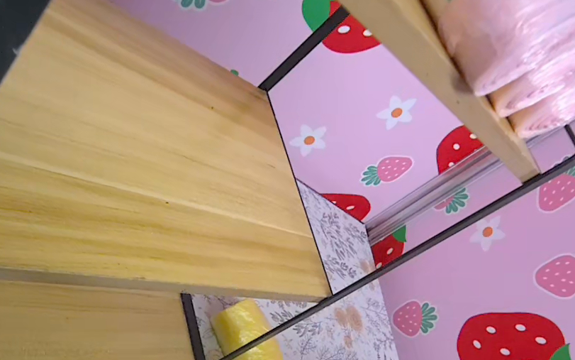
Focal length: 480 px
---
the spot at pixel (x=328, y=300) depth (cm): 36.2
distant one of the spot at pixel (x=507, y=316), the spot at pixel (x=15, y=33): spot at pixel (x=507, y=316)
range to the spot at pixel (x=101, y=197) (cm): 25.6
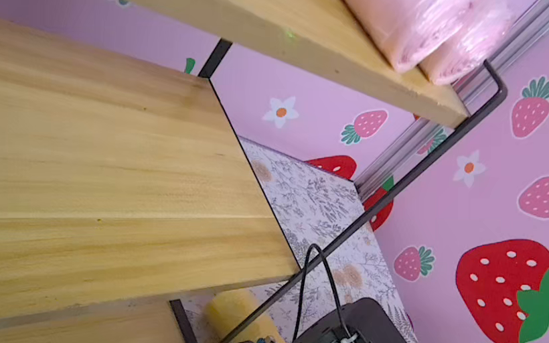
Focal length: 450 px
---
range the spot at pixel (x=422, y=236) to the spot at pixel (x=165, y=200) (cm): 62.0
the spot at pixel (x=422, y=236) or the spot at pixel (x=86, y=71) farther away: spot at pixel (x=422, y=236)
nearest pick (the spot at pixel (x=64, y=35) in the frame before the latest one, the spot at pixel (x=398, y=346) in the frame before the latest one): spot at pixel (x=64, y=35) in the frame before the latest one
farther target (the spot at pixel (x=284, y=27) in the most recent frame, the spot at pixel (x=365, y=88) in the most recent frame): spot at pixel (x=365, y=88) in the most recent frame
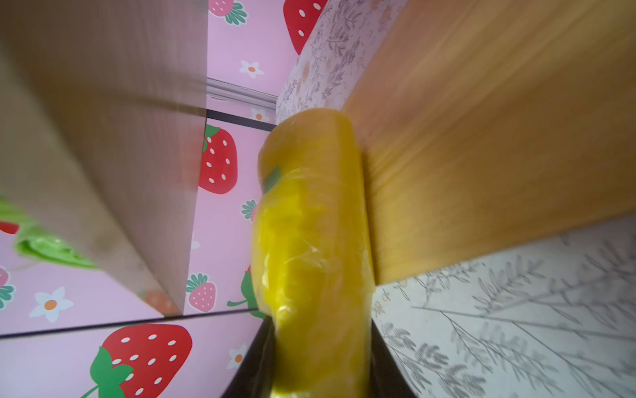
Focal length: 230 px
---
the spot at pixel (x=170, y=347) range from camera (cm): 54.8
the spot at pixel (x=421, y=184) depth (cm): 17.4
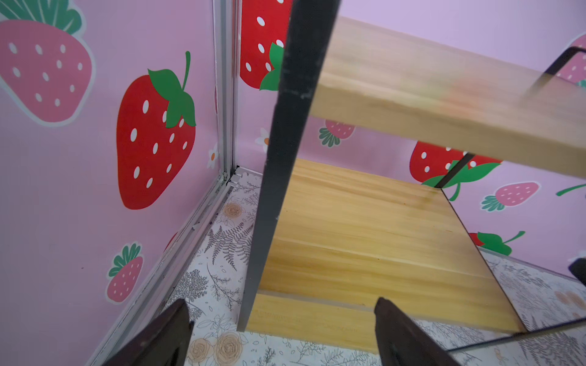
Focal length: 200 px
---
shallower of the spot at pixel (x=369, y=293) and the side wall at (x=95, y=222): spot at pixel (x=369, y=293)
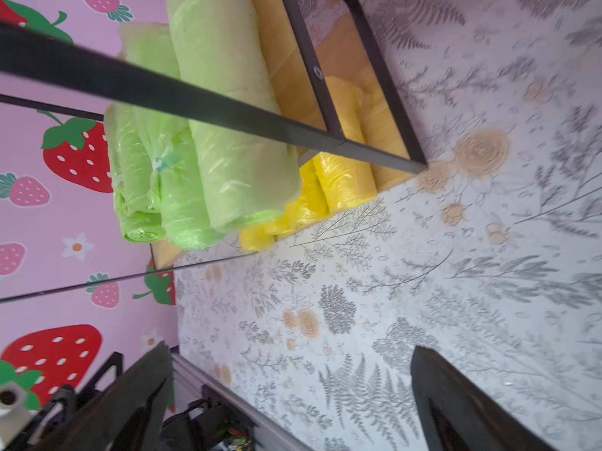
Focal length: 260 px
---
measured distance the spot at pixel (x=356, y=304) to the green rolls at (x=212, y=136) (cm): 27.4
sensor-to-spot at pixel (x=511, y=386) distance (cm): 23.7
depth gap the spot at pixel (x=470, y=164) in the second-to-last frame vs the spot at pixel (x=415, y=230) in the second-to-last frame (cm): 16.2
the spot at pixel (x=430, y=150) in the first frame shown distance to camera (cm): 84.7
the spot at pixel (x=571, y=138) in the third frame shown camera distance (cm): 10.2
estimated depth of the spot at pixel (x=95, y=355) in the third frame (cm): 49.1
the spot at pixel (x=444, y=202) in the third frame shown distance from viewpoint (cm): 15.7
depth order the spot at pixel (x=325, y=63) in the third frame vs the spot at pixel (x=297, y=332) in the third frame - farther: spot at pixel (x=325, y=63) in the third frame
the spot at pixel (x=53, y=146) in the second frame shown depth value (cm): 29.9
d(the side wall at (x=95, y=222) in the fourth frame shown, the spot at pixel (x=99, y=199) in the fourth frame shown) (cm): 2.7
